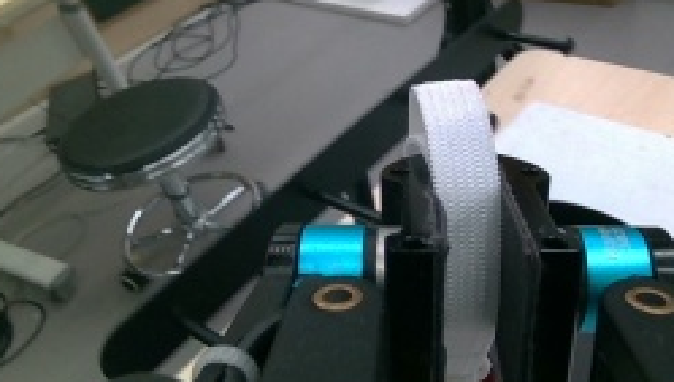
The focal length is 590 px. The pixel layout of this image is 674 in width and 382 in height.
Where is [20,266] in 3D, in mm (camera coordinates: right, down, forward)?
(-759, 183, 1514)

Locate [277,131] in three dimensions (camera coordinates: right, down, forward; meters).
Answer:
(-0.172, -0.178, 1.785)

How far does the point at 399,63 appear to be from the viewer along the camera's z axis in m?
1.886

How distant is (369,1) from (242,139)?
812mm

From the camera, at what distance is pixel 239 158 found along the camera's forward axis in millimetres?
1723

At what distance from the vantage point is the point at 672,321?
0.062m

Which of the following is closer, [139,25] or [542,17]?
[542,17]

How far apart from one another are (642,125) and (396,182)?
469 millimetres

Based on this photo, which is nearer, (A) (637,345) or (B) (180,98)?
(A) (637,345)

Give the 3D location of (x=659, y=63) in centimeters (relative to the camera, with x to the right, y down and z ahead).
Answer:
(90.2, -35.7, 154.5)

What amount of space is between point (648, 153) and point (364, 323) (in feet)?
1.481

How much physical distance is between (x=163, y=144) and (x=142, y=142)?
0.044 m

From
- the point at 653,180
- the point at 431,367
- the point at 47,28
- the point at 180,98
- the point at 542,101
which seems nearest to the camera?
the point at 431,367

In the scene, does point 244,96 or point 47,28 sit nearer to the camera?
point 47,28

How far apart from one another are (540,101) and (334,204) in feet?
1.315

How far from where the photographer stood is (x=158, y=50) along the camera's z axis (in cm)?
242.8

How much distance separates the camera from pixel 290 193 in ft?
0.734

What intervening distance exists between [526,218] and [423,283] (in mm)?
19

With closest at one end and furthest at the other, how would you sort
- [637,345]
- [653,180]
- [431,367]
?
1. [637,345]
2. [431,367]
3. [653,180]

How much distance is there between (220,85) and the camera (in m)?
2.084

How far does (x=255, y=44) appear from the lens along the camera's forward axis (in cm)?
225.7

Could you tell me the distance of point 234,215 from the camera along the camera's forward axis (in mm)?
1430

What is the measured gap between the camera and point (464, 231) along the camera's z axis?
0.093 m
